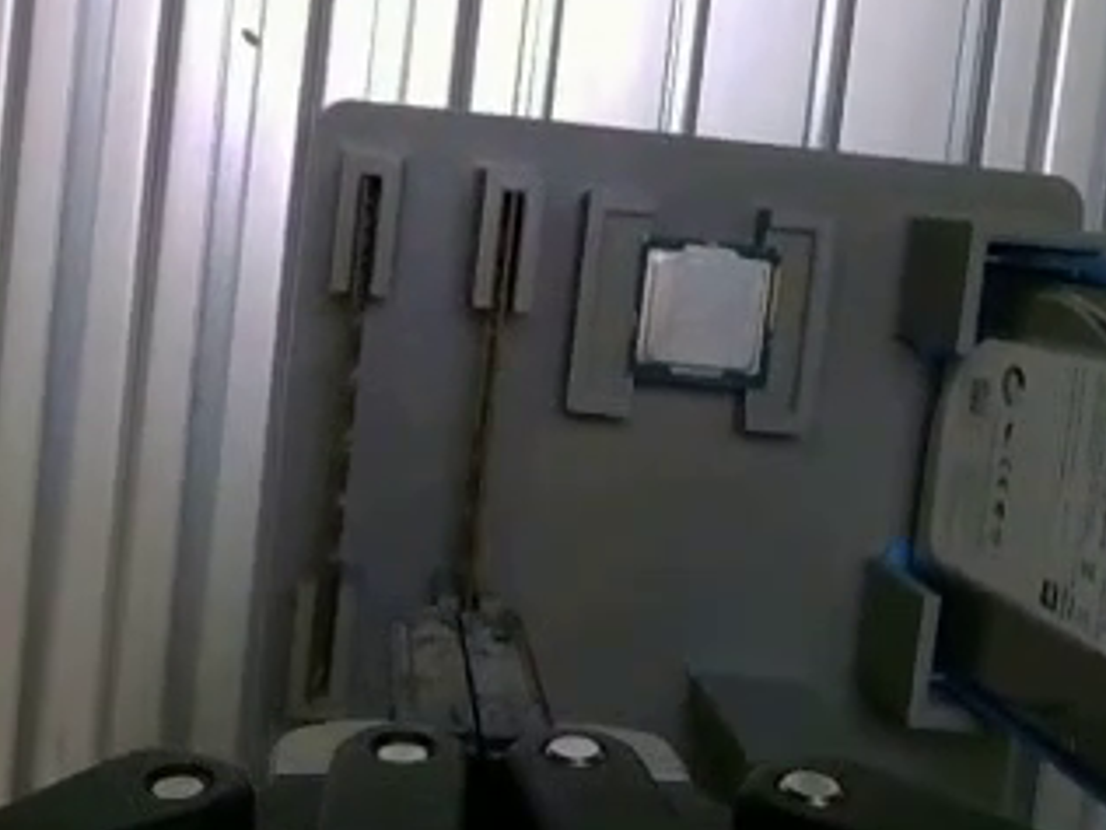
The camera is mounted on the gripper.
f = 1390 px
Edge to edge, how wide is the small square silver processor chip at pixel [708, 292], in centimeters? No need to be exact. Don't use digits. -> three centimetres
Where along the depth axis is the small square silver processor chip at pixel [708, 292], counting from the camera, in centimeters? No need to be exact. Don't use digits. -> thirty-six centimetres
